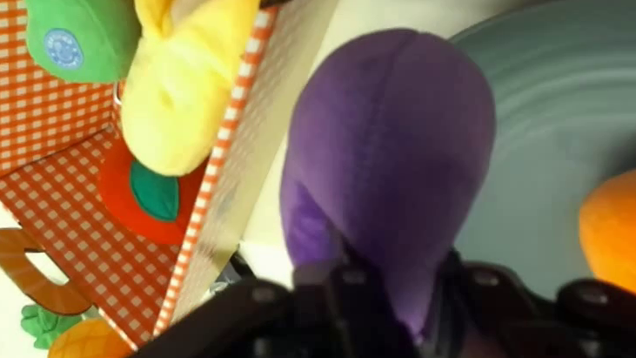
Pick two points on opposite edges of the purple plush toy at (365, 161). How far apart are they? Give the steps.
True size ≈ 4.7 cm
Opposite edges: (289, 130), (470, 204)
Apparent size = √((470 - 289)² + (204 - 130)²) = 196 px
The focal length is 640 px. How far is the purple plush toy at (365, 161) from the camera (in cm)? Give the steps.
Depth = focal length × true size / apparent size = 640 × 4.7 / 196 = 15.3 cm
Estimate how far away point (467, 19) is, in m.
0.272
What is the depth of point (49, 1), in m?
0.315
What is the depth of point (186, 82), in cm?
27.3
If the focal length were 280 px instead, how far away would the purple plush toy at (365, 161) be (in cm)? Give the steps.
Depth = focal length × true size / apparent size = 280 × 4.7 / 196 = 6.7 cm
